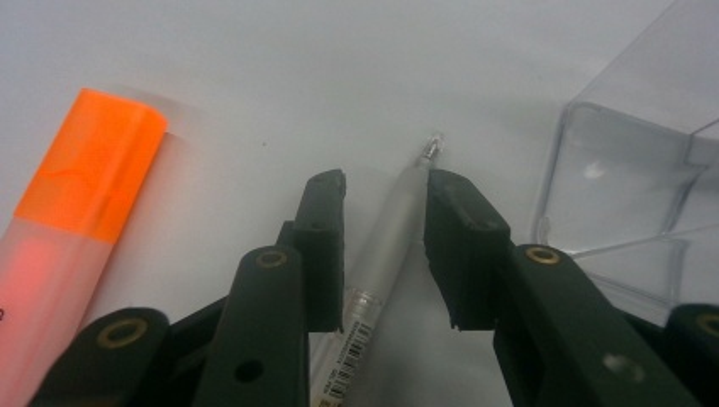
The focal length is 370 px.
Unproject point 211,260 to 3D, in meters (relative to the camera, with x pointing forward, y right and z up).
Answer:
(0.107, -0.043, -0.016)

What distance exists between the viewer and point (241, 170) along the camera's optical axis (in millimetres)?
115

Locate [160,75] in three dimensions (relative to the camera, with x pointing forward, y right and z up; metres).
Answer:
(0.123, -0.066, 0.043)

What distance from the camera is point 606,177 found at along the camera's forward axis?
0.119m

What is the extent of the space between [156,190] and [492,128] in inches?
4.28

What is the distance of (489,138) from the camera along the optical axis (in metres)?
0.121

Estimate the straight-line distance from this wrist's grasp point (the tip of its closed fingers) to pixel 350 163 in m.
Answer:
0.025

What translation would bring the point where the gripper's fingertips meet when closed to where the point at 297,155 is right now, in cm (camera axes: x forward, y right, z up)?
(0.4, -2.8, 2.4)

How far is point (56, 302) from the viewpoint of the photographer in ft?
0.298

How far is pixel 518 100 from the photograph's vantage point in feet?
0.413

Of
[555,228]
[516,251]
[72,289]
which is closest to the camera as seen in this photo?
[516,251]

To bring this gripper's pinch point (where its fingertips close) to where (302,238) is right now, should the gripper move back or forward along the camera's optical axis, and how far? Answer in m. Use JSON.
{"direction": "back", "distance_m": 0.039}

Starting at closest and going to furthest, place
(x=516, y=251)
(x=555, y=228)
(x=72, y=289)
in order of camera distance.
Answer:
1. (x=516, y=251)
2. (x=72, y=289)
3. (x=555, y=228)

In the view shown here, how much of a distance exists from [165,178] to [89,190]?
21mm

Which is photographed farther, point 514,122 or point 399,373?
point 514,122

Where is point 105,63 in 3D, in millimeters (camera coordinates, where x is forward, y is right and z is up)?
(123, -85, 48)

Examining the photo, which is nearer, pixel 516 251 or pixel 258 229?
pixel 516 251

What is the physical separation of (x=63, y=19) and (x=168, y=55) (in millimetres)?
40

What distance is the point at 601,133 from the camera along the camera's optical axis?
0.405 feet

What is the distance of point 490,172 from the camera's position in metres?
0.118

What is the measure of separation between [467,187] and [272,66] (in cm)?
7.9

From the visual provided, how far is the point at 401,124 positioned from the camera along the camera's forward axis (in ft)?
0.398

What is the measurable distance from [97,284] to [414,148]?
0.100 meters

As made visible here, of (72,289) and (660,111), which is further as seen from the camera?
(660,111)

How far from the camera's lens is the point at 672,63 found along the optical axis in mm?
133

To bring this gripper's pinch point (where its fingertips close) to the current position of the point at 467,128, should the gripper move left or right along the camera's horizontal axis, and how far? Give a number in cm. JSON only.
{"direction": "right", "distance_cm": 2.7}

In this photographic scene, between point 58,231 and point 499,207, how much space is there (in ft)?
0.402
